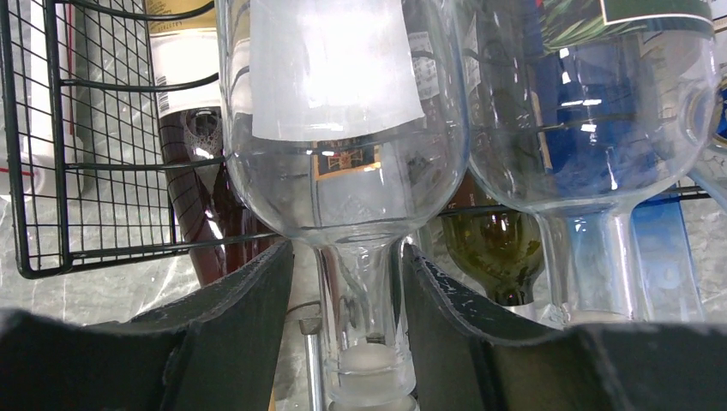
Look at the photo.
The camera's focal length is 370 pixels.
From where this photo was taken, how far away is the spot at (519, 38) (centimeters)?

approximately 12.2cm

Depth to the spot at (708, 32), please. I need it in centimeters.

approximately 11.4cm

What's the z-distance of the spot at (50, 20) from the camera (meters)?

approximately 0.169m

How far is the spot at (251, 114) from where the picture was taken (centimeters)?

approximately 11.7cm

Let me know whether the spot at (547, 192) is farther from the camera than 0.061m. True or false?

true

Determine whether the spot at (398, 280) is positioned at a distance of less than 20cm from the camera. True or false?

true

